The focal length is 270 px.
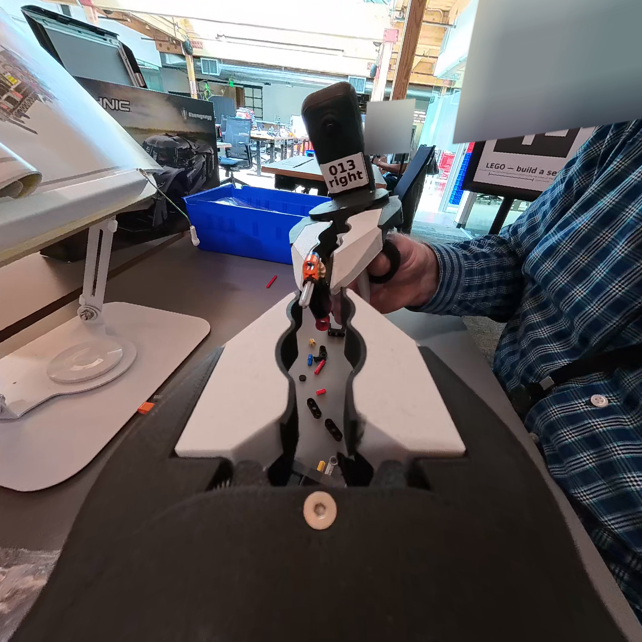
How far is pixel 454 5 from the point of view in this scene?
4359mm

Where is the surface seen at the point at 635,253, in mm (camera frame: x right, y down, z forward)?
(249, -53, 216)

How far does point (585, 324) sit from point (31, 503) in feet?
1.49

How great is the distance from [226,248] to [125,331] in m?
0.28

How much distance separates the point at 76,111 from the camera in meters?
0.27

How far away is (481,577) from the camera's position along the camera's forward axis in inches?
1.63

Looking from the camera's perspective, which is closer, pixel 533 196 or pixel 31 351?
pixel 31 351

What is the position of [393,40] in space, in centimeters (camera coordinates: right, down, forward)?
(117.0, -457.2, 444.1)

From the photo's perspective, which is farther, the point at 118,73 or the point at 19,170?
the point at 118,73

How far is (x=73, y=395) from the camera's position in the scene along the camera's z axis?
25.6 cm

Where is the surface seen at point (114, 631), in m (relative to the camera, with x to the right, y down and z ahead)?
(-0.028, 0.042, 0.037)

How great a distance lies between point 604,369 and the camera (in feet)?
0.74

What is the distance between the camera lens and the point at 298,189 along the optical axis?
6.468ft

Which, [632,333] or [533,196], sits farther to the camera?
[533,196]

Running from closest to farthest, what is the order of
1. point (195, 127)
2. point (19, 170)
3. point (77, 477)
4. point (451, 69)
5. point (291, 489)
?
point (291, 489), point (19, 170), point (77, 477), point (195, 127), point (451, 69)

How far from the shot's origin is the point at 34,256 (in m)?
0.48

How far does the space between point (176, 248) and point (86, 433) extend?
1.424 ft

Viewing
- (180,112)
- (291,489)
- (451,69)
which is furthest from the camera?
(451,69)

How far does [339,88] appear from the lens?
0.20m

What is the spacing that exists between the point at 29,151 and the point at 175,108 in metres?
0.47

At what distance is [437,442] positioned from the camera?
0.211ft

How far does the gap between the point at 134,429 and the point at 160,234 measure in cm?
65.7

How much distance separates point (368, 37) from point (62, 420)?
6.73 metres
